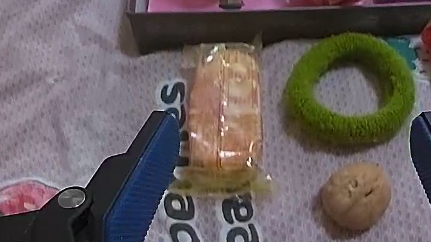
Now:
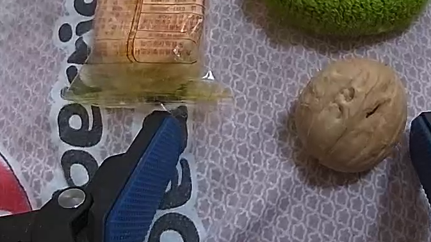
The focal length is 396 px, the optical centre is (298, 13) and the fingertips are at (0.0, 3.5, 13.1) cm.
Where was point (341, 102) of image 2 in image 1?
[350, 188]
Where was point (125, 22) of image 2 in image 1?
[212, 144]
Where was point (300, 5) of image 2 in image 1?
[323, 128]
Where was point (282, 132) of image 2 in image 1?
[314, 206]
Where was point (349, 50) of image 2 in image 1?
[355, 153]
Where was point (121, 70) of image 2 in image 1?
[212, 175]
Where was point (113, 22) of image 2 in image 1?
[204, 144]
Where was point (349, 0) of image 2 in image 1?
[354, 124]
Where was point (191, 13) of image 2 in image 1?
[254, 138]
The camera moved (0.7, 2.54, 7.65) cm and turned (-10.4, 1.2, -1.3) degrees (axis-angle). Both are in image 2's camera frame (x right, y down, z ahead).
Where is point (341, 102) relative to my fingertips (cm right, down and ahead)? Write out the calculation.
Same point in image 1: (350, 188)
Lens distortion: too large to triangulate
Depth ~ 10.5 cm
Right of the camera = (x - centre x) * depth / focal length = (341 - 298) * 10.5 / 396 = 1.1 cm
Down from the camera = (y - centre y) * depth / focal length = (102 - 13) * 10.5 / 396 = 2.4 cm
Offset = (right, down, depth) - fingertips = (1.1, 2.4, 10.5) - (0.0, 3.5, 13.1) = (1.1, -1.1, -2.6) cm
Would closing now pinch that exact spot? maybe
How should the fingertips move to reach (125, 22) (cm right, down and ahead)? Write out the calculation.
Same point in image 1: (212, 144)
Lens distortion: large, but it mostly cancels out here
With the camera's turn undone = (212, 144) rotated by (10.4, -1.2, 1.3) degrees = (205, 66)
Shift in x = 205 - 125 = 80 px
Pixels from centre = 205 - 298 = -93 px
Depth = (focal length * move right - pixels from centre * move ahead) / shift = (396 * 0.7 - (-93) * 7.65) / 80 = (277.2 - (-711.45)) / 80 = 988.65 / 80 = 12.4 cm
Right of the camera ~ -5.8 cm
Down from the camera ~ 0.3 cm
Offset = (right, down, depth) - fingertips = (-5.8, 0.3, 12.4) - (0.0, 3.5, 13.1) = (-5.8, -3.2, -0.7) cm
Would closing now pinch that exact spot? no
